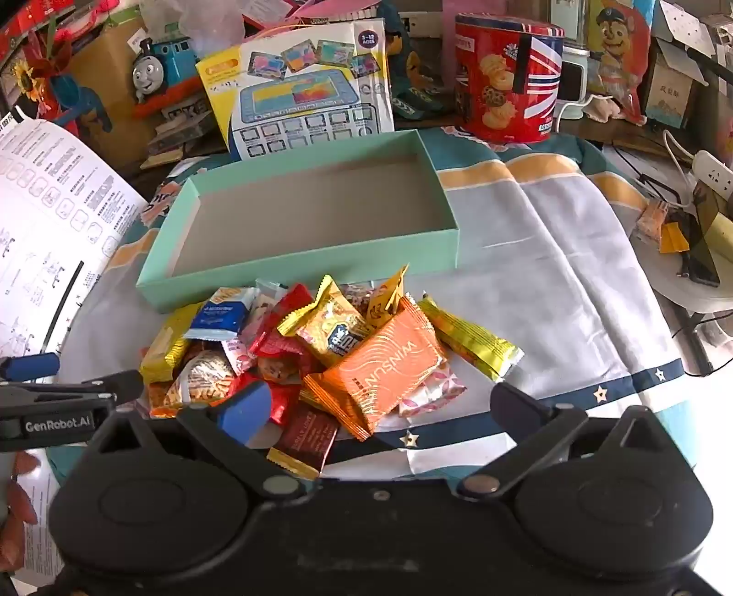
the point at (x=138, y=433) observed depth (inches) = 2.5
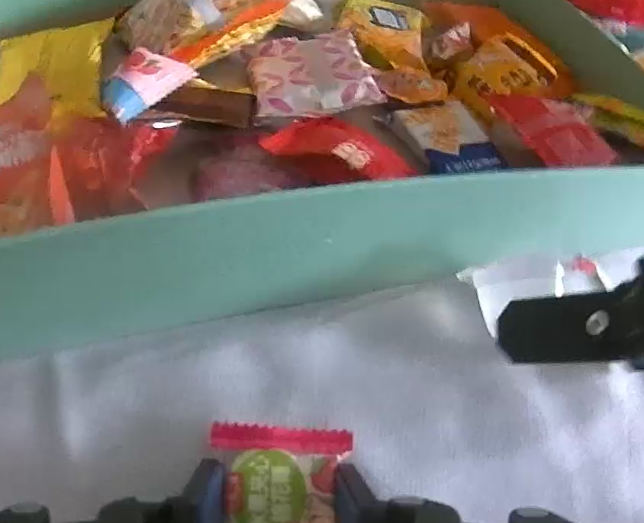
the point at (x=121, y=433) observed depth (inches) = 6.6
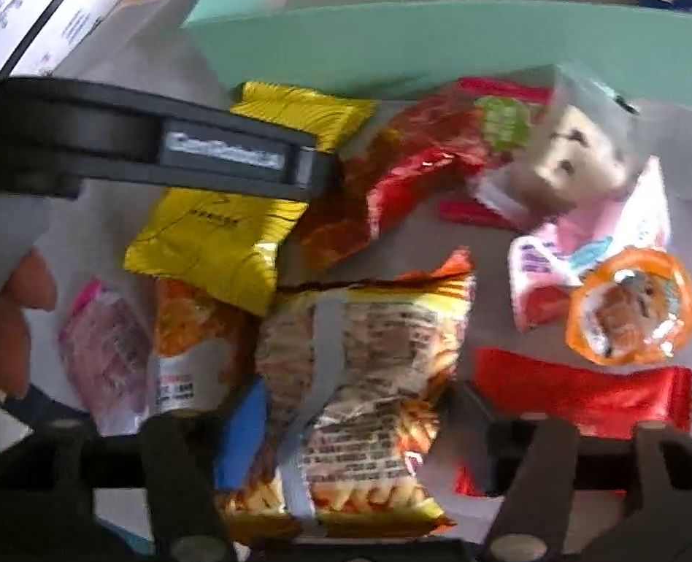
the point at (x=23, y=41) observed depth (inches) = 14.2
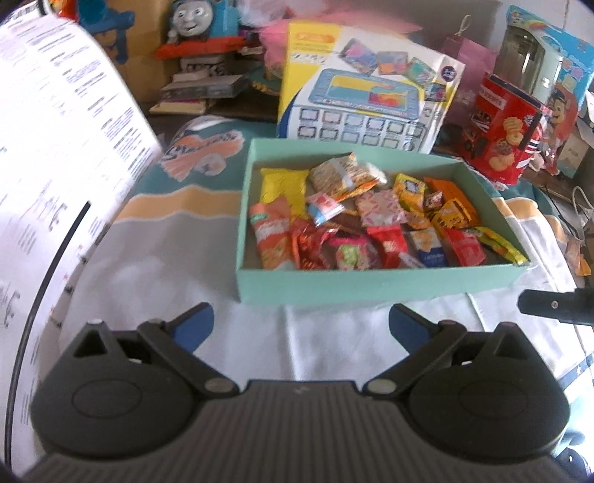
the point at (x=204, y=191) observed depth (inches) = 14.9
